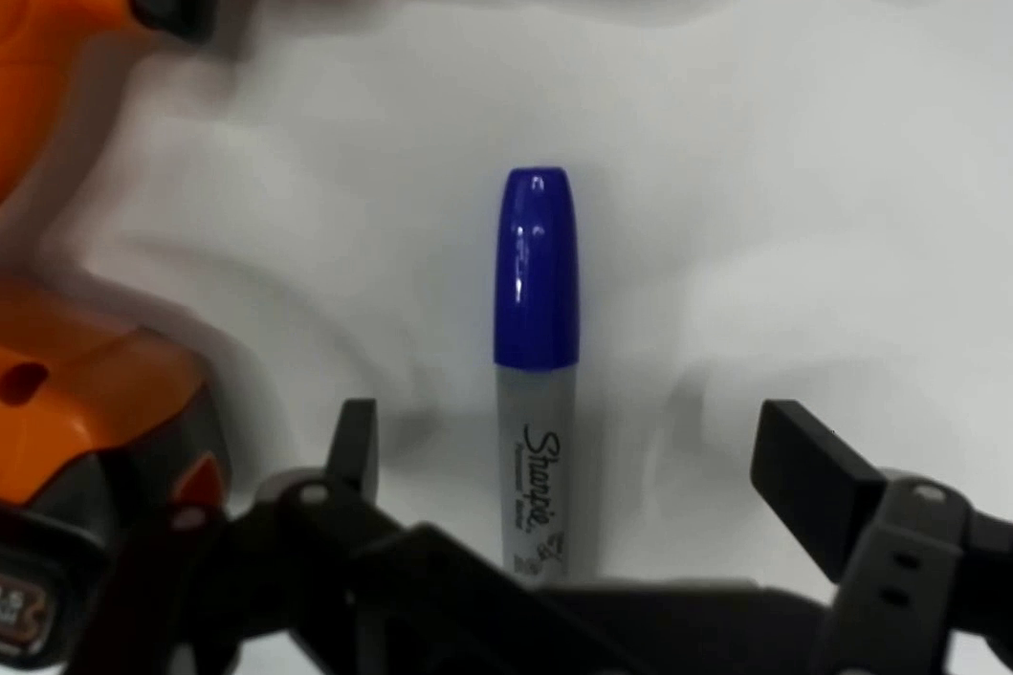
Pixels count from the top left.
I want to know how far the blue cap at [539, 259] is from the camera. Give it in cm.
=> about 16.1cm
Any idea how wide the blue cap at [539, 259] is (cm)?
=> about 1.9cm
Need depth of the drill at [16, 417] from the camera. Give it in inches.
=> about 5.2in
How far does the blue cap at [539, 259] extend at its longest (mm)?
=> about 47mm
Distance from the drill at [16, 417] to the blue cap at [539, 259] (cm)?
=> about 11.2cm
